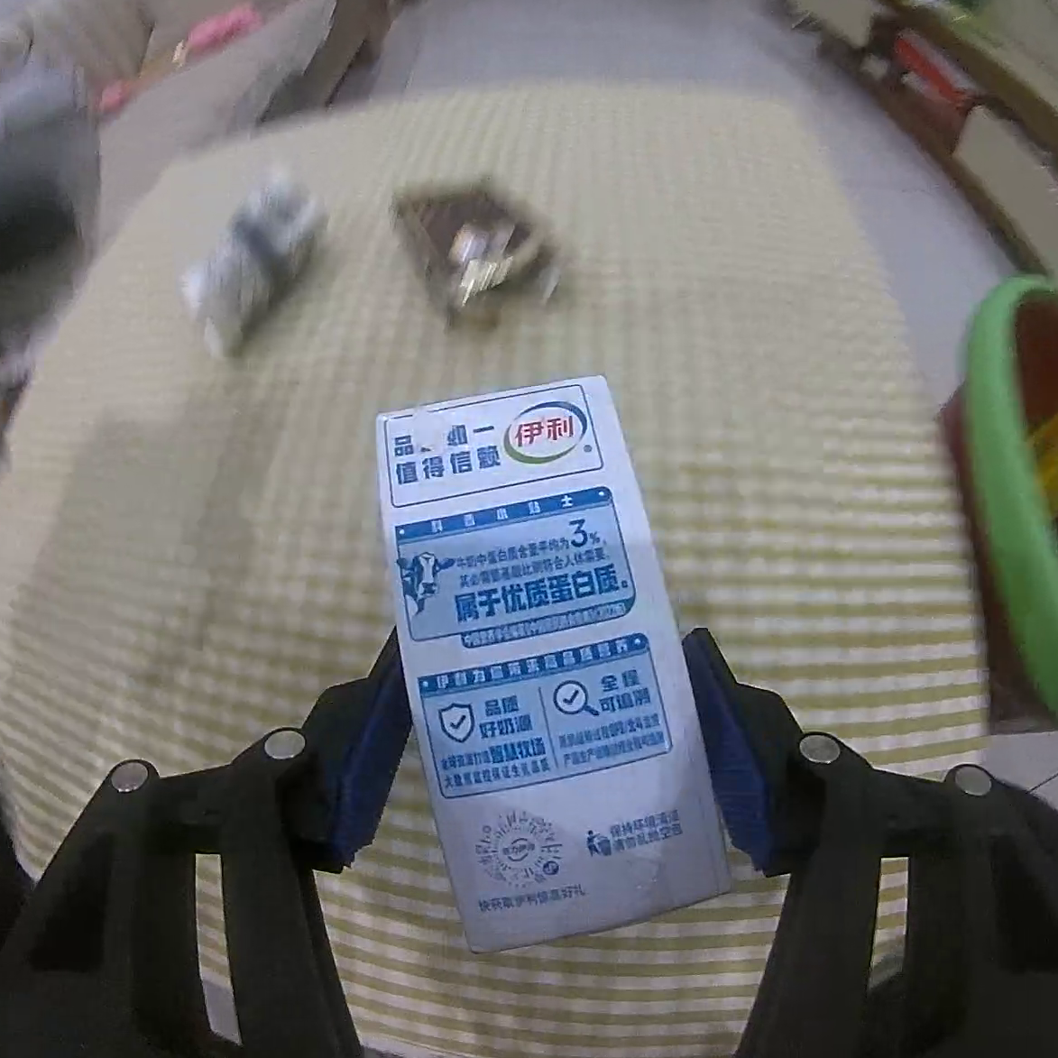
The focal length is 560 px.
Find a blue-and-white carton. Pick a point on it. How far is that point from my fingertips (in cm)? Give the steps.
Where the fingertips would meet: pixel (554, 653), depth ≈ 12.9 cm
Blue-and-white carton: pixel (561, 748), depth ≈ 8.8 cm
Ahead = object depth - fingertip depth = 8.8 - 12.9 = -4.1 cm
Right of the fingertips ≈ 0.1 cm
Down from the fingertips ≈ 0.6 cm
Distance = √(ahead² + right² + down²) = √((-4.1)² + 0.1² + 0.6²) = 4.1 cm
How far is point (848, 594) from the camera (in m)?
0.157
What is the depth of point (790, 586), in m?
0.159
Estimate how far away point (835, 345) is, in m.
0.196
